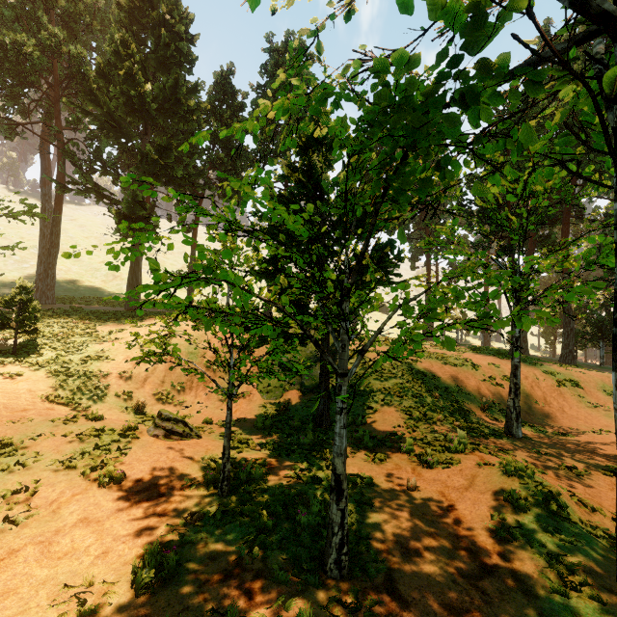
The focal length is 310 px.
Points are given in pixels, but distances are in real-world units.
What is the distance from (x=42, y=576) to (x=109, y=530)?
1117mm

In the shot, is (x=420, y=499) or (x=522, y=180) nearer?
(x=420, y=499)

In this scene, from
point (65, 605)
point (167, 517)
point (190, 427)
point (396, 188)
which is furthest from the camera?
point (190, 427)

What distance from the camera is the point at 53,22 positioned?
82.3 feet

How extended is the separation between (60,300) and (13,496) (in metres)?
27.4

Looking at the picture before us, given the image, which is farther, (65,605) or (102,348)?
(102,348)

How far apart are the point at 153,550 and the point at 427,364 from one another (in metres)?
18.2

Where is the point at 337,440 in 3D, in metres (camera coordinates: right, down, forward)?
(0.49, 2.21, 5.19)

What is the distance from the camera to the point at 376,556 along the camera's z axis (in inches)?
210

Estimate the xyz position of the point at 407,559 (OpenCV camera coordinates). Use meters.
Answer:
(1.72, 4.38, 5.38)

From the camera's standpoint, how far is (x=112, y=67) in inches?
964

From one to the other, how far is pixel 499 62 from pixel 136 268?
27983 mm

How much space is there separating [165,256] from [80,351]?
4469 cm

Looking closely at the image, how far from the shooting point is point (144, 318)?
21.2 m

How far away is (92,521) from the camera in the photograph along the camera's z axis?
6.15 meters

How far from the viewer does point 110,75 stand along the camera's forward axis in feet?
78.2

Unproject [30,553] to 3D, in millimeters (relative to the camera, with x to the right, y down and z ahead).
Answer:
(-4719, 4163, 5234)

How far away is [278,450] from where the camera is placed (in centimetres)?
996

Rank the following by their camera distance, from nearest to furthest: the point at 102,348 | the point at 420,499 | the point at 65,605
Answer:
the point at 65,605, the point at 420,499, the point at 102,348

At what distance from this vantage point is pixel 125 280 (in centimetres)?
4100

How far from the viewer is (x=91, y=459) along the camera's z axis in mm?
8094

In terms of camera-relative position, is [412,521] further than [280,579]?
Yes

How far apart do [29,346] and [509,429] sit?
2369cm
